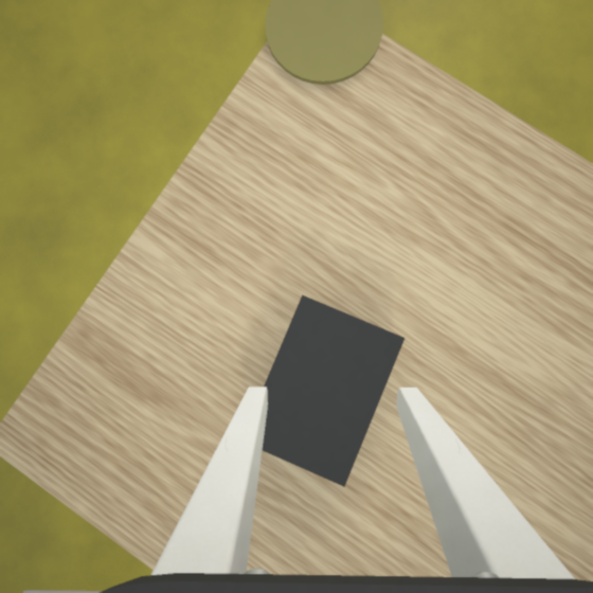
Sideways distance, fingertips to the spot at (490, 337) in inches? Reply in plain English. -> Seen from the wrist camera, the spot at (490, 337) is offset from the fingertips by 5.3 in to the right.
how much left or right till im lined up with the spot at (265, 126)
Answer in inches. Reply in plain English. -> The arm's lateral step to align the jaws with the spot at (265, 126) is 1.6 in to the left.
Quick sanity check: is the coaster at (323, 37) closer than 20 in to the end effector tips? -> Yes
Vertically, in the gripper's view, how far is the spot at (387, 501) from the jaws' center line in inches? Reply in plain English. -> In the wrist camera image, the vertical offset of the spot at (387, 501) from the gripper's pointing line is 6.4 in down.
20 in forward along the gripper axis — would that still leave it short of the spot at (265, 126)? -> No
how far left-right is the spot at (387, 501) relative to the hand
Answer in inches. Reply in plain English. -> The left/right displacement of the spot at (387, 501) relative to the tool tip is 2.1 in to the right.
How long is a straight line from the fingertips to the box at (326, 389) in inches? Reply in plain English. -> Measured at the fingertips, my distance to the box is 4.7 in.
